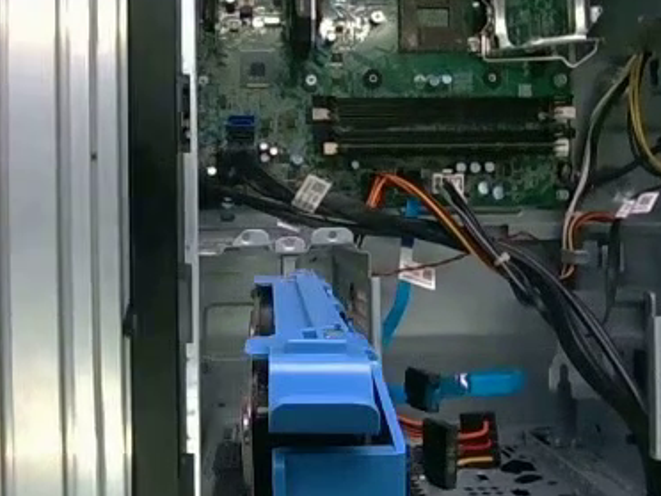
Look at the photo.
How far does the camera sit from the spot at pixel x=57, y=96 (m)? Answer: 0.440 m
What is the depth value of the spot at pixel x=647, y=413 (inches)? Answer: 13.6 in
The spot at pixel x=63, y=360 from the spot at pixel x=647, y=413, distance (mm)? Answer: 336 mm
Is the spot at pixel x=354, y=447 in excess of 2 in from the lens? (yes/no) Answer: yes
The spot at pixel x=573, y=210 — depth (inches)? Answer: 17.6 in
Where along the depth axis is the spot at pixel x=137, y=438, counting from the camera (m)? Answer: 0.276 m
